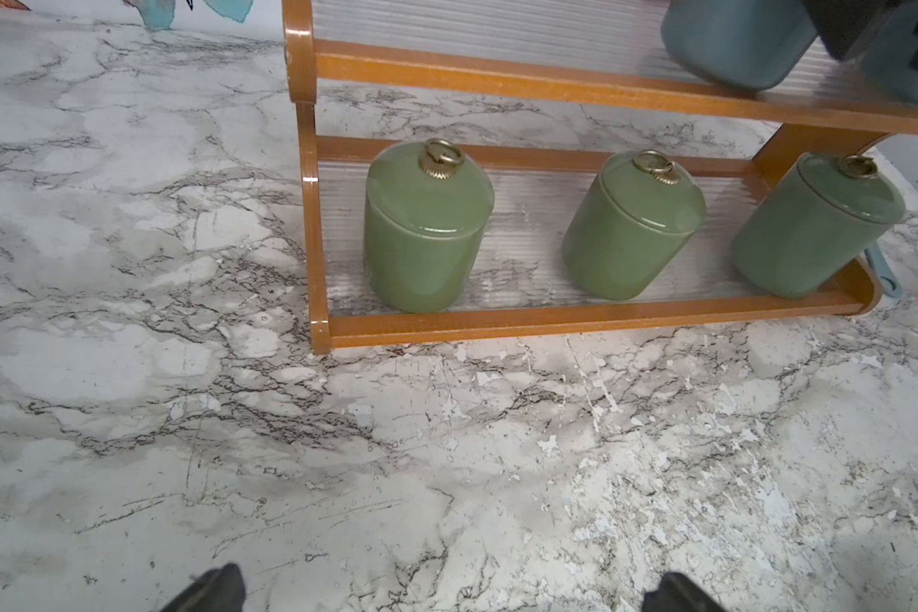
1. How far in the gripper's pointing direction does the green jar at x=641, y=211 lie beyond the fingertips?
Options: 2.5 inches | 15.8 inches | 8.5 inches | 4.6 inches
8.5 inches
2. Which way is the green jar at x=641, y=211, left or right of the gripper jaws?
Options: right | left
right
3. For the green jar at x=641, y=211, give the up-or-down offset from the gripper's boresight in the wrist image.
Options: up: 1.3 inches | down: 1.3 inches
up: 1.3 inches
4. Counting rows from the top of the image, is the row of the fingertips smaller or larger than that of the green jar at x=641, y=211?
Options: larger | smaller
larger
